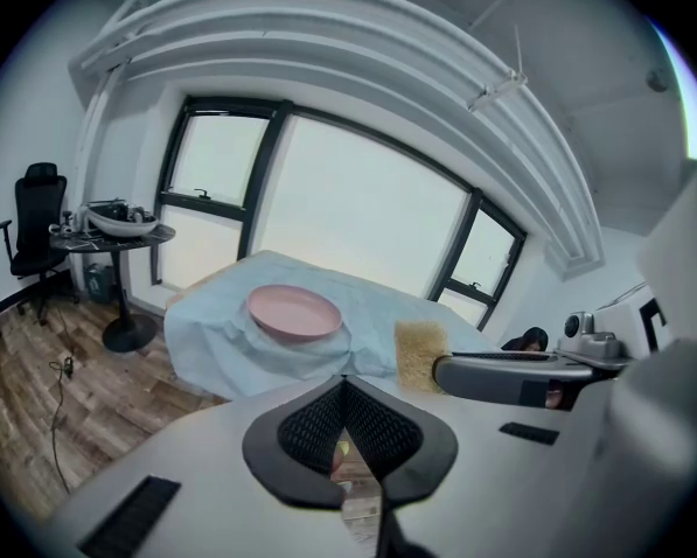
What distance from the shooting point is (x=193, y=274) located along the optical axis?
1.18 meters

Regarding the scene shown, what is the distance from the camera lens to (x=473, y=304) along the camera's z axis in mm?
1677

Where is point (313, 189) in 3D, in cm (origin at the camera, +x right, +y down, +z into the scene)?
(-24.8, -64.3, 118.0)

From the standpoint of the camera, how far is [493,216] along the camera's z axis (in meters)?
1.39

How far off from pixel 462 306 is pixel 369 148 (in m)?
1.71

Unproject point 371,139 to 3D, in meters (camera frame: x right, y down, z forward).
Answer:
(0.177, -1.039, 1.121)

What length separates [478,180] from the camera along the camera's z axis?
3.791 feet

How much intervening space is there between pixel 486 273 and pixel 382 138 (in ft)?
5.32

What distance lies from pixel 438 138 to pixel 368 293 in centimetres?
108.3

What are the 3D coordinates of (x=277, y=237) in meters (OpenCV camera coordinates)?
(-0.529, -0.313, 1.244)

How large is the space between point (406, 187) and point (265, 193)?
1.06 m

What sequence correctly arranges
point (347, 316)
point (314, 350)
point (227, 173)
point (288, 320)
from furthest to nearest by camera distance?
point (227, 173)
point (347, 316)
point (288, 320)
point (314, 350)

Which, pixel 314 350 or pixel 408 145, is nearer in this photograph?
pixel 314 350

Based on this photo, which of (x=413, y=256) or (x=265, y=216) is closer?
(x=265, y=216)

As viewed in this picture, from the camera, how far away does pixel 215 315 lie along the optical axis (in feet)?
1.04

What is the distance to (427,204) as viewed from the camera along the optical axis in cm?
132.4

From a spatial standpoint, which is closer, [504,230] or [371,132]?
[371,132]

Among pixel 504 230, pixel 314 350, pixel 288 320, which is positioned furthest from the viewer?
pixel 504 230

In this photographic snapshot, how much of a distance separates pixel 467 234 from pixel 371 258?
89.0 centimetres

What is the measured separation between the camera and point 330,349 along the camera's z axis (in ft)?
1.25

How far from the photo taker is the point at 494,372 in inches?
3.08

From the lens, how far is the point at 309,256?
4.326ft

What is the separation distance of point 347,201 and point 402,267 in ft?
2.29
